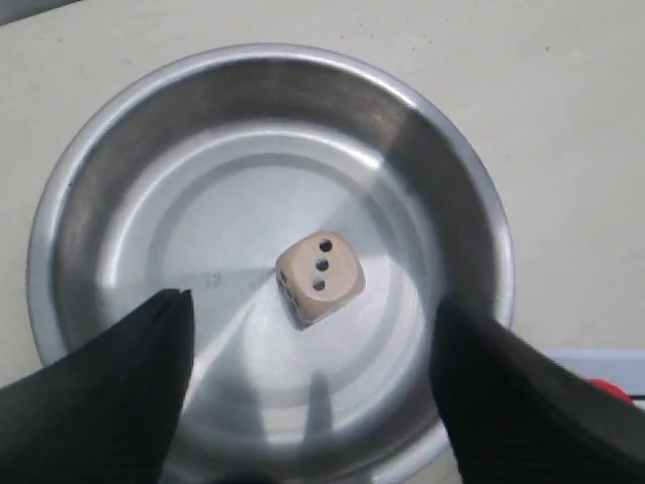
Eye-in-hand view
**Would you say the surface at (638, 380) lies more than 100 millimeters from where the camera is?**
yep

**What is the distance between the camera and the surface at (475, 414)? No need to be exact.**
94 millimeters

**I want to know how far the surface at (91, 309) is from the camera. No need to be exact.**
193 millimeters

**Which is more close to camera, the surface at (244, 30) or the surface at (136, 293)?**
the surface at (136, 293)

